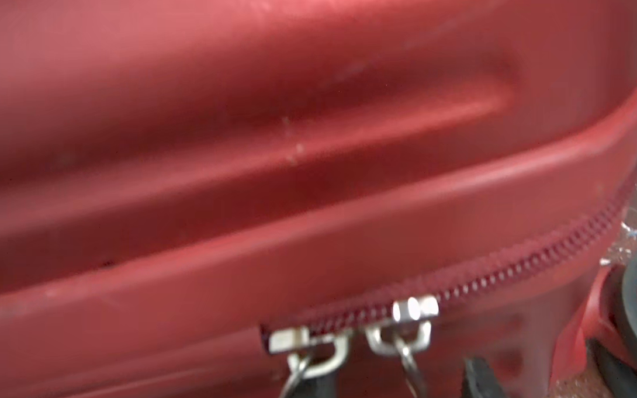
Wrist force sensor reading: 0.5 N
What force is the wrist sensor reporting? The wrist sensor is reporting a force of 0.5 N.
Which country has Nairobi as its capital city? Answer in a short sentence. Nairobi is the capital of Kenya.
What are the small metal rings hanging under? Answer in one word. Zipper
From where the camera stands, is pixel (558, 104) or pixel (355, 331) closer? Pixel (558, 104) is closest.
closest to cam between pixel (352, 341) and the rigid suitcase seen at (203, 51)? Closer: the rigid suitcase seen at (203, 51)
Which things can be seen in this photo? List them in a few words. Red suitcase, zipper, zipper pulls
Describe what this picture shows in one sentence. A blurry close-up shows the side of a red hard-shell suitcase with ridges and a dark red zipper ending in two silver pulls.
